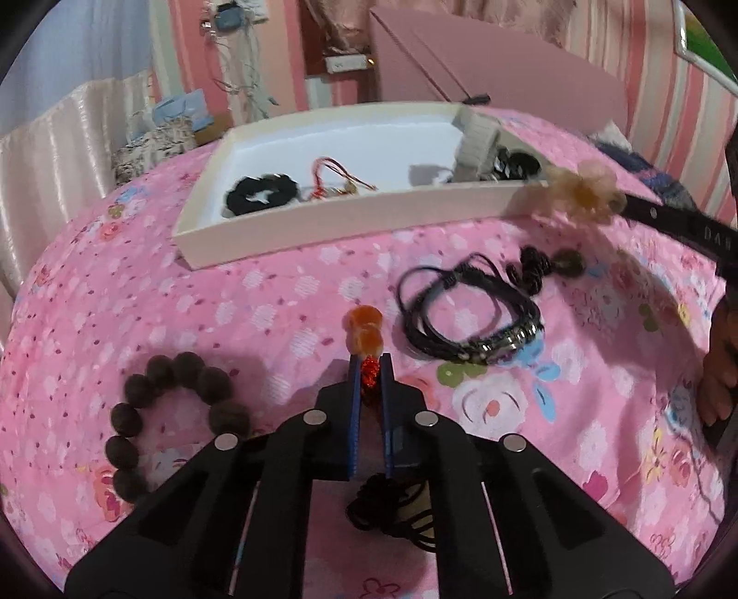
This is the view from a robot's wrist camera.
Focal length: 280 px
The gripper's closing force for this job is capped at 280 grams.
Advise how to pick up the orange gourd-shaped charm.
Grip it gently by its cord or knot and lift slowly so the smooth charm doesn't slip or chip.
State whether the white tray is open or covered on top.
The white tray is open on top.
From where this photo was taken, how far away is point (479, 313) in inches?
The depth is 5.8 inches.
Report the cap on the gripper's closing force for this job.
The closing force is capped at 280 grams.
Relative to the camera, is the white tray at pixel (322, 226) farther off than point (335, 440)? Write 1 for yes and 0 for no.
1
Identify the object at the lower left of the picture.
It is a string of round, dark brown beads that looks like a bracelet.
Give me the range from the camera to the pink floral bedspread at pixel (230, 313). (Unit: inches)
I'd estimate 6.0 inches.
